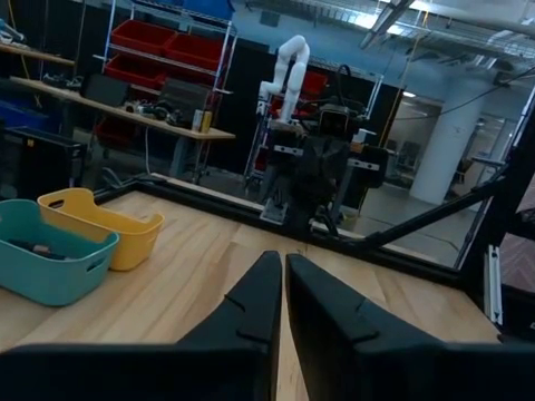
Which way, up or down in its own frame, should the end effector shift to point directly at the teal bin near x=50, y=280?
Go down.
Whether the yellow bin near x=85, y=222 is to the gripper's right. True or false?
false
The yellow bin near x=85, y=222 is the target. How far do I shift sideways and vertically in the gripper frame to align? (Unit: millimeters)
Shift 209 mm left and 114 mm down.
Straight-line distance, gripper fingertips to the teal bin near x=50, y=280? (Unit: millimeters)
Around 324 mm, I'd say.
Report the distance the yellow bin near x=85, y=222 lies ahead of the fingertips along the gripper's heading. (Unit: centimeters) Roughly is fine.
31 cm.
